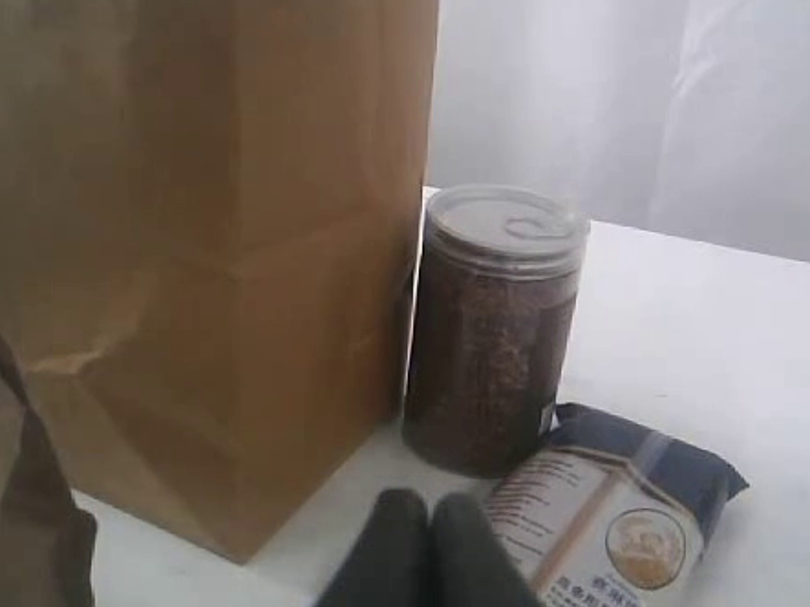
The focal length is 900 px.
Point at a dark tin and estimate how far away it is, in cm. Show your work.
Location: (492, 331)
Endpoints: (479, 476), (510, 187)
Apparent size = √((510 − 479)² + (476 − 187)²) = 291 px
Actual size ≈ 13.8 cm
Distance = focal length × actual size ÷ apparent size = 900 × 13.8 ÷ 291 = 42.7 cm
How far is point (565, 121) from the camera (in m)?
0.78
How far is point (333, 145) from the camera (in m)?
0.33
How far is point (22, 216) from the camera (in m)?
0.33
